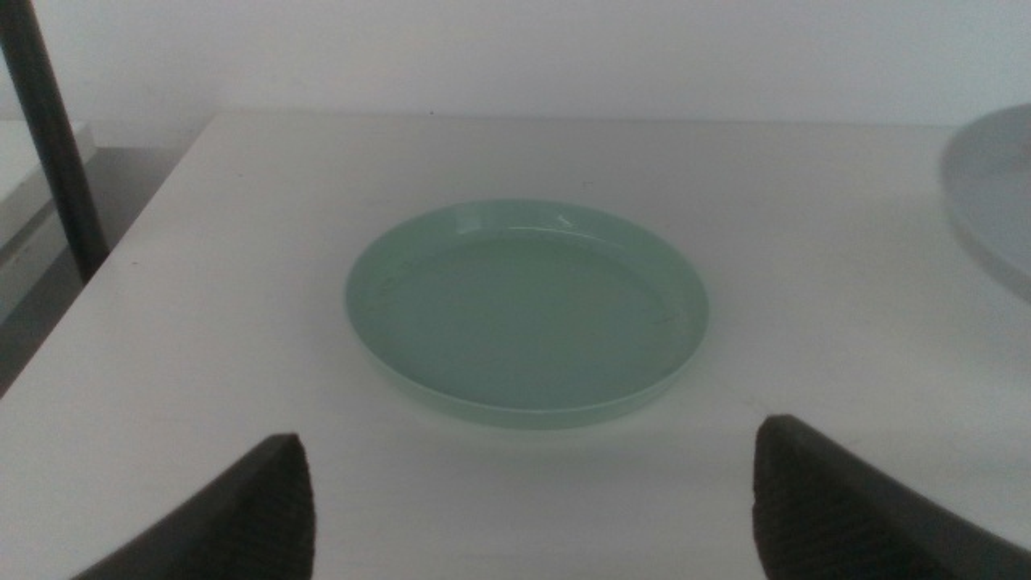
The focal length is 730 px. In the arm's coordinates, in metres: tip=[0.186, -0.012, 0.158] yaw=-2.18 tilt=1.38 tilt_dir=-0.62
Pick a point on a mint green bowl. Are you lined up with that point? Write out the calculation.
Mint green bowl: at (527, 311)
Where the gripper would land if lowered straight down: below the image
Offset right in the image ≈ 0.010 m
Offset up in the image ≈ 0.230 m
Image right, in the arm's axes = (cos(yaw), sin(yaw)) = (cos(-2.18), sin(-2.18)) = (-0.572, -0.820)
Image up, in the arm's axes = (-sin(yaw), cos(yaw)) = (0.820, -0.572)
Move = offset right · image right + offset up · image up = 0.010 · (-0.572, -0.820) + 0.230 · (0.820, -0.572) = (0.183, -0.140) m
New position = tip + move = (0.186, -0.012) + (0.183, -0.140) = (0.369, -0.152) m
Length of the move = √(0.183² + (-0.140)²) = 0.230 m
Lined up (within 0.02 m)? 0.230 ≥ 0.02, so no
